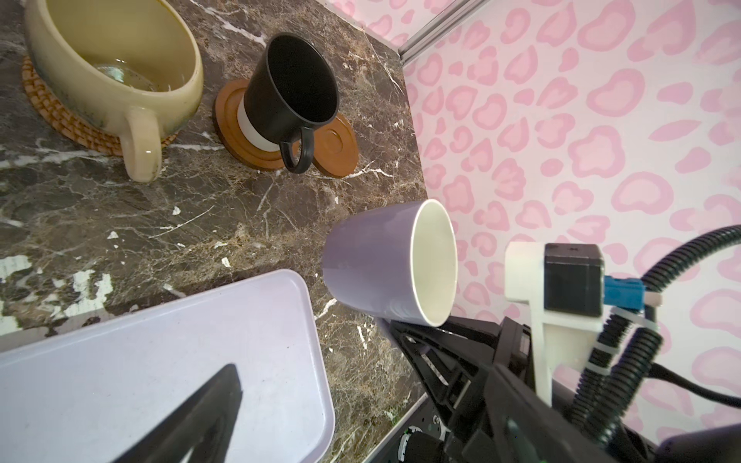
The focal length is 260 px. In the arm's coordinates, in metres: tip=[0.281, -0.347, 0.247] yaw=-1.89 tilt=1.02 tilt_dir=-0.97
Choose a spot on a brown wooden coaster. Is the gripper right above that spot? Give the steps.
Brown wooden coaster: pixel (240, 136)
Spot straight below the gripper: (187, 338)
Gap right in the picture ≈ 0.020 m
Gap up in the picture ≈ 0.214 m
Picture right, in the arm's axes = (cos(yaw), sin(yaw)) = (cos(-1.89), sin(-1.89)) = (-0.314, -0.949)
Picture up, in the arm's axes = (-sin(yaw), cos(yaw)) = (0.949, -0.314)
Move = gap right · picture right + gap up · picture up = 0.020 · (-0.314, -0.949) + 0.214 · (0.949, -0.314) = (0.197, -0.086) m
Goal = tip + move = (0.281, -0.347) + (0.197, -0.086) = (0.478, -0.433) m
Length of the move = √(0.197² + (-0.086)²) = 0.215 m
Lined up (within 0.02 m)? 0.215 ≥ 0.02, so no
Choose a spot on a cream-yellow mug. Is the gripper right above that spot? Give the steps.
Cream-yellow mug: pixel (119, 48)
Spot straight below the gripper: (187, 338)
Gap right in the picture ≈ -0.096 m
Gap up in the picture ≈ 0.235 m
Picture right, in the arm's axes = (cos(yaw), sin(yaw)) = (cos(-1.89), sin(-1.89)) = (-0.314, -0.949)
Picture up, in the arm's axes = (-sin(yaw), cos(yaw)) = (0.949, -0.314)
Move = gap right · picture right + gap up · picture up = -0.096 · (-0.314, -0.949) + 0.235 · (0.949, -0.314) = (0.253, 0.017) m
Goal = tip + move = (0.281, -0.347) + (0.253, 0.017) = (0.534, -0.330) m
Length of the move = √(0.253² + 0.017²) = 0.254 m
Lined up (within 0.02 m)? 0.254 ≥ 0.02, so no
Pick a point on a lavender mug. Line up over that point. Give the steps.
Lavender mug: pixel (369, 264)
Spot straight below the gripper: (187, 338)
Gap right in the picture ≈ 0.062 m
Gap up in the picture ≈ 0.053 m
Picture right, in the arm's axes = (cos(yaw), sin(yaw)) = (cos(-1.89), sin(-1.89)) = (-0.314, -0.949)
Picture up, in the arm's axes = (-sin(yaw), cos(yaw)) = (0.949, -0.314)
Move = gap right · picture right + gap up · picture up = 0.062 · (-0.314, -0.949) + 0.053 · (0.949, -0.314) = (0.031, -0.075) m
Goal = tip + move = (0.281, -0.347) + (0.031, -0.075) = (0.312, -0.422) m
Length of the move = √(0.031² + (-0.075)²) = 0.081 m
Already lined up (within 0.02 m)? 0.081 ≥ 0.02, so no
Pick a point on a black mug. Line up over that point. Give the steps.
Black mug: pixel (293, 88)
Spot straight below the gripper: (187, 338)
Gap right in the picture ≈ 0.058 m
Gap up in the picture ≈ 0.275 m
Picture right, in the arm's axes = (cos(yaw), sin(yaw)) = (cos(-1.89), sin(-1.89)) = (-0.314, -0.949)
Picture up, in the arm's axes = (-sin(yaw), cos(yaw)) = (0.949, -0.314)
Move = gap right · picture right + gap up · picture up = 0.058 · (-0.314, -0.949) + 0.275 · (0.949, -0.314) = (0.243, -0.141) m
Goal = tip + move = (0.281, -0.347) + (0.243, -0.141) = (0.524, -0.488) m
Length of the move = √(0.243² + (-0.141)²) = 0.281 m
Already lined up (within 0.02 m)? 0.281 ≥ 0.02, so no
